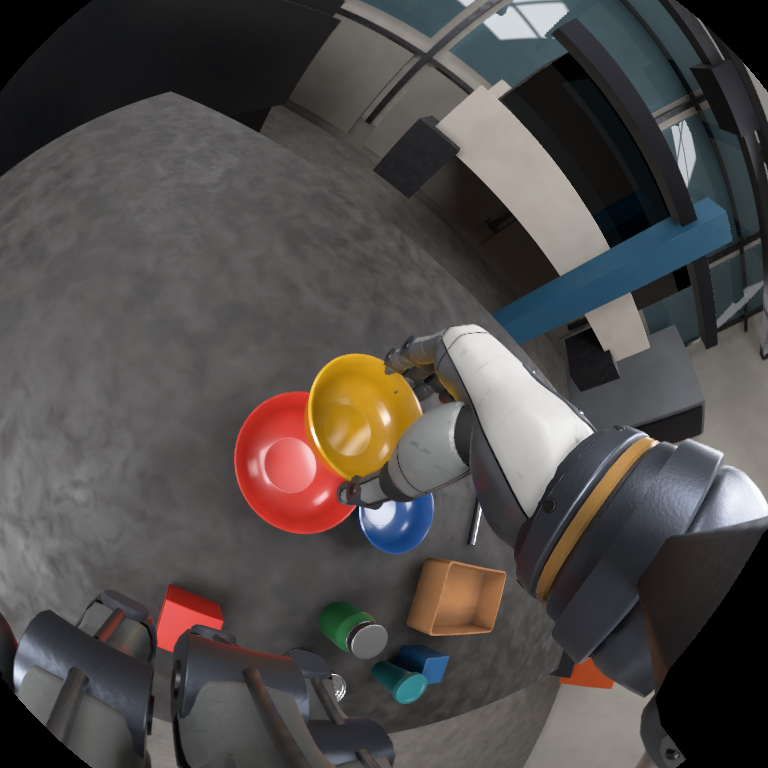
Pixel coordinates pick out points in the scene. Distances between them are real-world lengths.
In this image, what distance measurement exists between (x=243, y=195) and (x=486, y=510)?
0.568 metres

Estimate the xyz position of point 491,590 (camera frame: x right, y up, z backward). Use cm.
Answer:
(19.7, -37.7, -41.3)

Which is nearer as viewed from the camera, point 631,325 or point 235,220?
point 235,220

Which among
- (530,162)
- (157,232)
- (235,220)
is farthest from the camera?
(530,162)

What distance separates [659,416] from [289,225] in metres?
3.790

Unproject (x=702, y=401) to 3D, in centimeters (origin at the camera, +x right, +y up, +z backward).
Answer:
(346.6, -19.0, -178.1)

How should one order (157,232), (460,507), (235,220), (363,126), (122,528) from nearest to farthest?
(122,528)
(157,232)
(235,220)
(460,507)
(363,126)

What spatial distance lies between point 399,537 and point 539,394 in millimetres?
347

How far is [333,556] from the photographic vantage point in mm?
319

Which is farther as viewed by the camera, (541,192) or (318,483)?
(541,192)

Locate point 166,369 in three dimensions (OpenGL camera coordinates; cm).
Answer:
(-25.1, 1.7, -27.0)

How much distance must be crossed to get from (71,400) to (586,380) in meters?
2.762

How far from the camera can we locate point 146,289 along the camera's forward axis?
0.271 meters

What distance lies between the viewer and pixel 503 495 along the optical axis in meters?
0.071

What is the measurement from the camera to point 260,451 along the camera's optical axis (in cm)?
30.3

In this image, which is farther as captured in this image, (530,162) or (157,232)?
(530,162)

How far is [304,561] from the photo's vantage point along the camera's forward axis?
29.6 cm

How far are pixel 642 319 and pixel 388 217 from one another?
356.5cm

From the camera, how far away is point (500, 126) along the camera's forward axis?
965 millimetres

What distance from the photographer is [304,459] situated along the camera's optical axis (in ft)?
1.102

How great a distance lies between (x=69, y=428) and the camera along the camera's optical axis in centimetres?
17.7

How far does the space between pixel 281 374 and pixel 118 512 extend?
0.265 metres

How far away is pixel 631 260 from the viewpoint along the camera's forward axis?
41.51 inches
